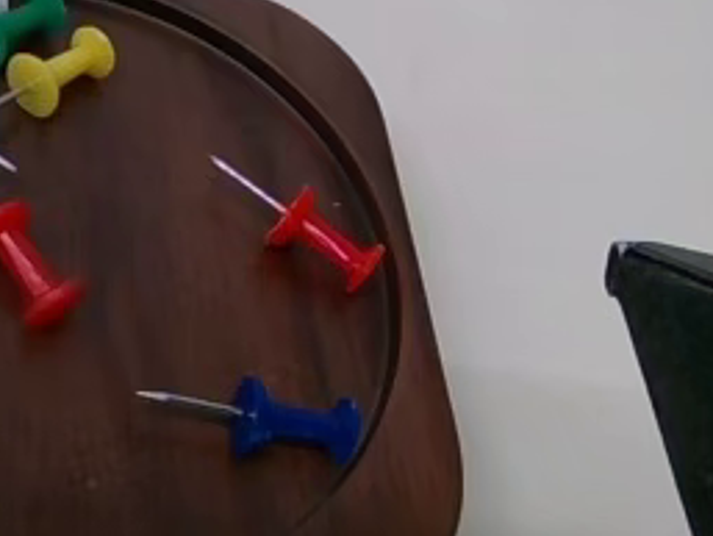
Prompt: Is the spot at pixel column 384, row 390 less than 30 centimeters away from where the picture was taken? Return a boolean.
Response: True

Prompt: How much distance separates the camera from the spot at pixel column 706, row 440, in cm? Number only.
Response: 9.4

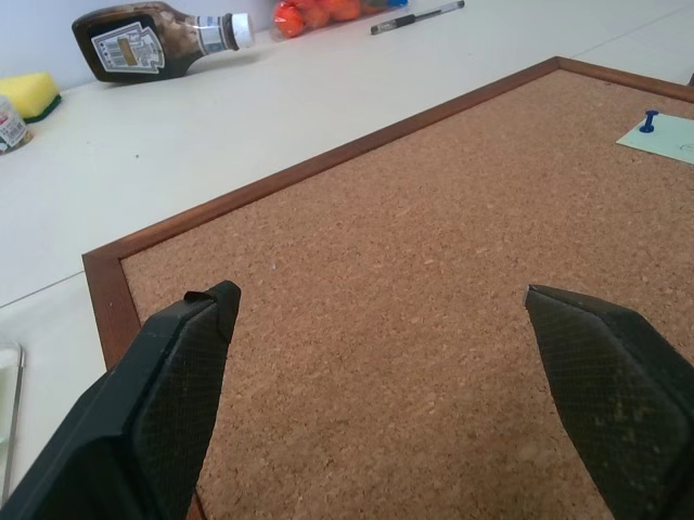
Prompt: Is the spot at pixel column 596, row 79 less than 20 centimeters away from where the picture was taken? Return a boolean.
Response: False

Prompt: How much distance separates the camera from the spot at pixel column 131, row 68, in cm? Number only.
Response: 51.1

